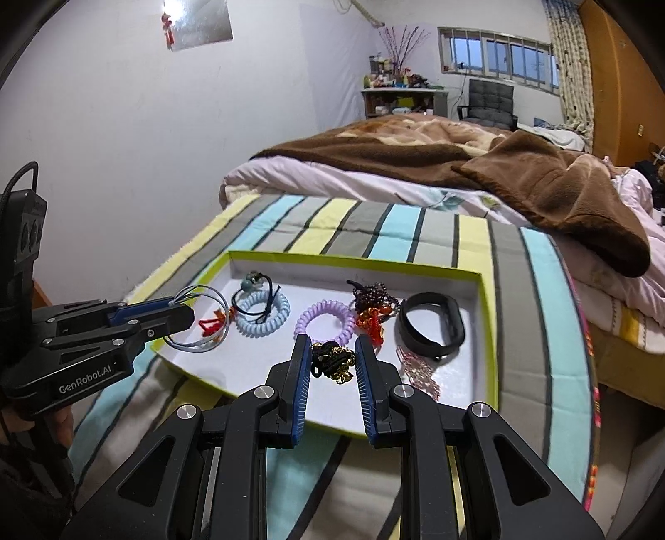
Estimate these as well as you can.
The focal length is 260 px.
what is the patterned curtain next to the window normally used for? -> blocking light and giving privacy
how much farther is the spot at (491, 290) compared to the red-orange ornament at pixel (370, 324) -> 33 mm
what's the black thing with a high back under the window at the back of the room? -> it's an office-style chair.
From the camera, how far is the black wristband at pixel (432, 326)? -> 210 mm
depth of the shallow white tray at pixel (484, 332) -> 173 mm
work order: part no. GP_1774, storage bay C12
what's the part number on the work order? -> GP_1774
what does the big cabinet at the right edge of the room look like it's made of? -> wood
